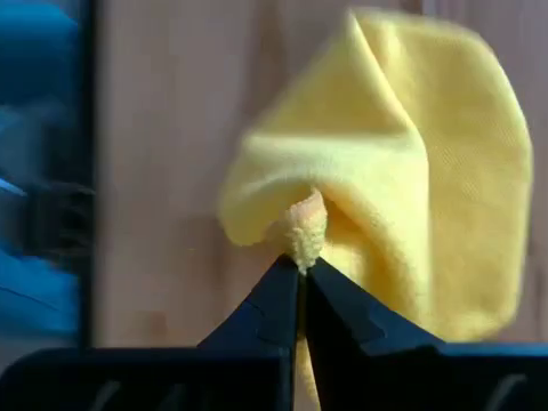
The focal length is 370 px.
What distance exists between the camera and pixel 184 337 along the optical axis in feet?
0.85

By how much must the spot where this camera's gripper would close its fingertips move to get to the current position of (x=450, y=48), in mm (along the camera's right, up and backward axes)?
(80, 98, -77)

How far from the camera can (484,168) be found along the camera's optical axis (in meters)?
0.19

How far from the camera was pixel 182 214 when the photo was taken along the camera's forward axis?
0.862ft

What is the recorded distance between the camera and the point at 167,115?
0.27 metres

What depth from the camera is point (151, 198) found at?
0.26 metres

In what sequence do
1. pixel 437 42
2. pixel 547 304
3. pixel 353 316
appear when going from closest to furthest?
pixel 353 316, pixel 437 42, pixel 547 304

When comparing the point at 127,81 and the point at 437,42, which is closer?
the point at 437,42

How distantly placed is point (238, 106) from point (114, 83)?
0.307ft

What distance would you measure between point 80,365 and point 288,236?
0.227 ft

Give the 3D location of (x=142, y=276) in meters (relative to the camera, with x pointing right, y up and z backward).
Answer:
(-0.095, -0.051, -0.263)

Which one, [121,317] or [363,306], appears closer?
[363,306]

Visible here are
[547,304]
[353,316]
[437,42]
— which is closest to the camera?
[353,316]

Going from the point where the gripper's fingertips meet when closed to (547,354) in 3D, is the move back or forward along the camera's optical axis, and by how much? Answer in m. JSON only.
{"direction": "back", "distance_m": 0.073}

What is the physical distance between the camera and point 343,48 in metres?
0.18

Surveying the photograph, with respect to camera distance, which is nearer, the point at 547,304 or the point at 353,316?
the point at 353,316

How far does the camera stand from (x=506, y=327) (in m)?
0.25

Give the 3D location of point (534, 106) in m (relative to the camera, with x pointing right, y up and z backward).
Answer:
(0.175, 0.066, -0.251)

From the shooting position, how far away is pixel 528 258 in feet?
0.82

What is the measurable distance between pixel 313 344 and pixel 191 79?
0.23m

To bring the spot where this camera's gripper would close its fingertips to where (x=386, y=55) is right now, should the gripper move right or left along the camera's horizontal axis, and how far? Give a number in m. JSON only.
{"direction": "right", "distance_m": 0.047}

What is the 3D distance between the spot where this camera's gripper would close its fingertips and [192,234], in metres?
0.17

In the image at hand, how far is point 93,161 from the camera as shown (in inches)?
10.56

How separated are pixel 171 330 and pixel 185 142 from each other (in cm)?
13.4

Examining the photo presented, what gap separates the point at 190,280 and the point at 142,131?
11.2 cm

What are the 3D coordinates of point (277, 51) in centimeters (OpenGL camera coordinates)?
(0.3, 10.9, -26.2)

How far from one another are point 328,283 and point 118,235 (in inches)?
8.67
